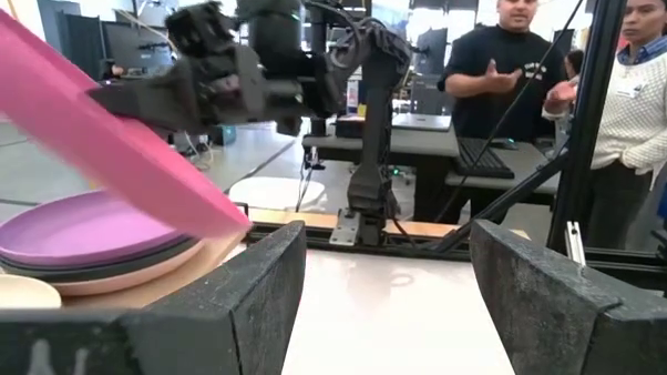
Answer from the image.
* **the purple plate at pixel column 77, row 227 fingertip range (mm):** 437
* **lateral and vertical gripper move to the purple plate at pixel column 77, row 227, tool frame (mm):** 327 to the left, then 133 down
